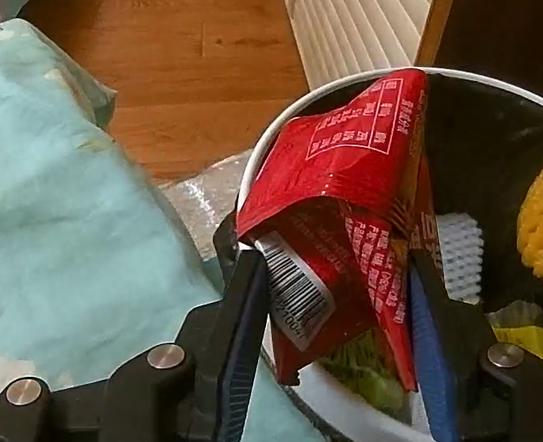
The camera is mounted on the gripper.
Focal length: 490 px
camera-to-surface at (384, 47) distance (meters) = 0.600
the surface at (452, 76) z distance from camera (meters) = 0.239
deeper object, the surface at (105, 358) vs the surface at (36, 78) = surface at (36, 78)
